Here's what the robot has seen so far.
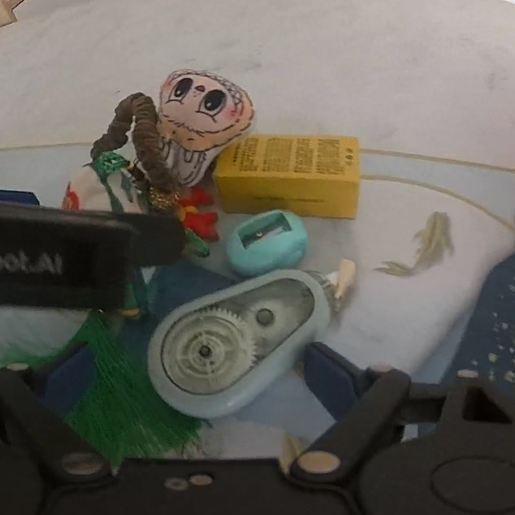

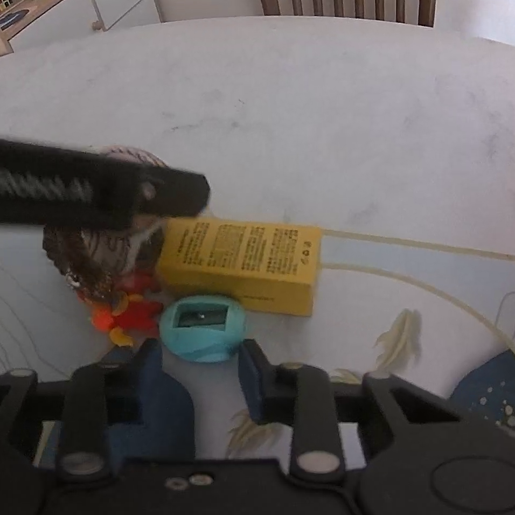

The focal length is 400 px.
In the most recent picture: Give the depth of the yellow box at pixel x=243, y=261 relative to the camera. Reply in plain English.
It's about 17.3cm away.
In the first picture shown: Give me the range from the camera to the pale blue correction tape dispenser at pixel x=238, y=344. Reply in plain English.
16.4cm, roughly.
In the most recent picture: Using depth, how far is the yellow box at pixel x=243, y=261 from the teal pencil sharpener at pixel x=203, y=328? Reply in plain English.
About 3.4cm apart.
